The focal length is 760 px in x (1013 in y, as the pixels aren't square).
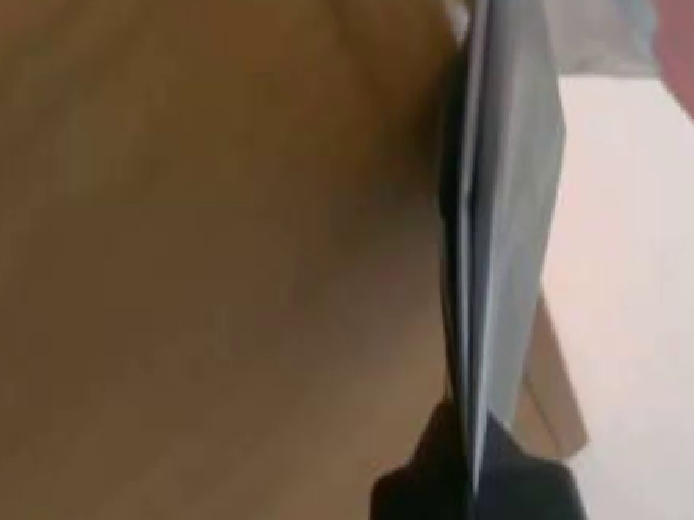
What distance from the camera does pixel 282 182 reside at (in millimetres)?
119

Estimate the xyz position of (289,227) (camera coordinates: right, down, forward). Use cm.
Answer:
(-0.9, -0.4, 12.5)

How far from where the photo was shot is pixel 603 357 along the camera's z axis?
0.352 m

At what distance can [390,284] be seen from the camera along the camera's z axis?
14.4 cm

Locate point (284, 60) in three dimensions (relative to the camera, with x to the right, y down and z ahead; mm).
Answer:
(-8, -20, 109)

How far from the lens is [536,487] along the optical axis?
114mm

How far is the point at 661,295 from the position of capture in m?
0.349

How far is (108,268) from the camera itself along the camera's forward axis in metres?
0.115

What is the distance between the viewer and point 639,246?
35.9 cm

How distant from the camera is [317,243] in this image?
0.424ft

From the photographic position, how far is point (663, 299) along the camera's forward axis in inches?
13.73
